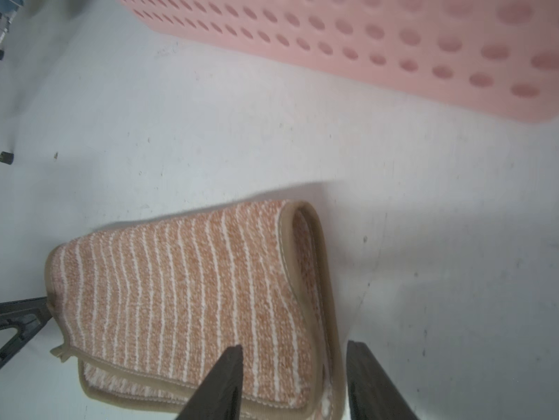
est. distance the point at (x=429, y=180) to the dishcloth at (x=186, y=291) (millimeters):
152
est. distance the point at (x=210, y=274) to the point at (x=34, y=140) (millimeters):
328
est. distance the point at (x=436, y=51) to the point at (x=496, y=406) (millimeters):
131
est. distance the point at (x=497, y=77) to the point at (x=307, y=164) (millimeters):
82
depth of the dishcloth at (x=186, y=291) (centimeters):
15.3
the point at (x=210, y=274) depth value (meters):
0.145
